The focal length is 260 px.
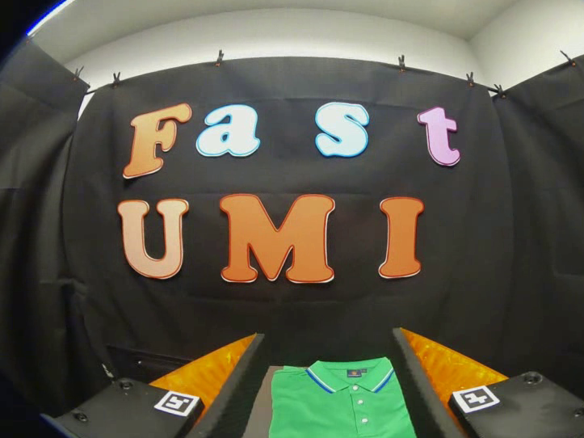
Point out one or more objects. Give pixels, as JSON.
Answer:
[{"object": "dark bolted plate", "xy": [117, 418]}, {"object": "black cloth wall", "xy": [573, 236]}, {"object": "shirt", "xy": [334, 427]}, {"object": "blue-and-white trimmed collar", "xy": [320, 380]}, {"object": "small square black-and-white marker", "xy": [177, 402]}]

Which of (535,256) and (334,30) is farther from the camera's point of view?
(334,30)

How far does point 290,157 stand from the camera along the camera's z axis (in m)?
0.890

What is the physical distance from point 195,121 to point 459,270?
123.3cm

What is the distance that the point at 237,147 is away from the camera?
34.77 inches

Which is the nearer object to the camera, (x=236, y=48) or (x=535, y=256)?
(x=535, y=256)

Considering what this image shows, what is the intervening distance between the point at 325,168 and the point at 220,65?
2.411ft

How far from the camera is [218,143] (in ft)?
2.898

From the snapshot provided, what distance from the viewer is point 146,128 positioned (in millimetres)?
881

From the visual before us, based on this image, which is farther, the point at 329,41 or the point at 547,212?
the point at 329,41

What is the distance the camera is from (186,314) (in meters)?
0.836

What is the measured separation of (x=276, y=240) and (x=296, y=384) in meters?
0.532

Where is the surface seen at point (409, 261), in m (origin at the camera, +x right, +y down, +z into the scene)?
(0.423, 0.177, 0.862)

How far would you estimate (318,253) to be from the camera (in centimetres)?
86.6

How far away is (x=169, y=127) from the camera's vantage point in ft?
2.898

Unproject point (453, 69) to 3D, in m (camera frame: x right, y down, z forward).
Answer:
(0.884, -1.017, 1.037)

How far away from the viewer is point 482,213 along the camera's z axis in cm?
88.0

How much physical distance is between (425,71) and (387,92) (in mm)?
325
